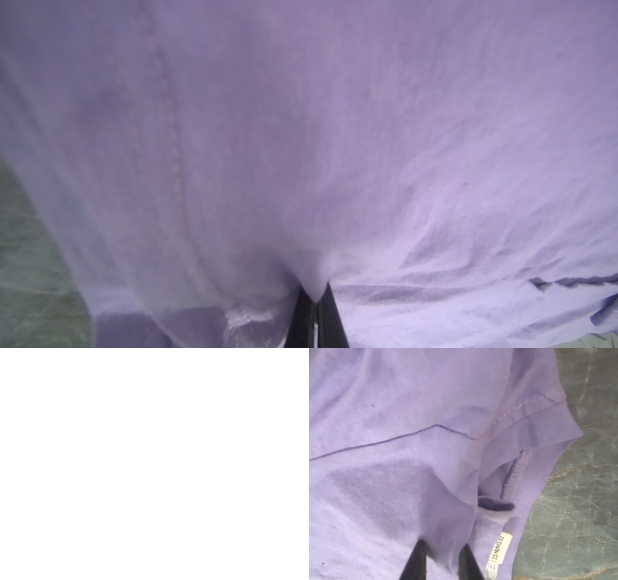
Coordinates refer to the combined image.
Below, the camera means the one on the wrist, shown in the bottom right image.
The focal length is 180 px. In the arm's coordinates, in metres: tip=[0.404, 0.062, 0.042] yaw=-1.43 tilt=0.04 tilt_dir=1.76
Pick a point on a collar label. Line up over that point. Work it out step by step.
Collar label: at (499, 553)
Spot straight below the gripper: (443, 507)
Gap right in the picture ≈ 0.044 m
Gap up in the picture ≈ -0.042 m
Picture right, in the arm's axes = (cos(yaw), sin(yaw)) = (cos(-1.43), sin(-1.43)) = (0.140, -0.990)
Picture up, in the arm's axes = (-sin(yaw), cos(yaw)) = (0.990, 0.140)
Move = gap right × picture right + gap up × picture up = 0.044 × (0.140, -0.990) + (-0.042) × (0.990, 0.140) = (-0.035, -0.049) m
Goal = tip + move = (0.404, 0.062) + (-0.035, -0.049) = (0.369, 0.013) m
Length of the move = √((-0.035)² + (-0.049)²) = 0.060 m
Lined up to begin with (within 0.02 m)? 0.060 ≥ 0.02, so no
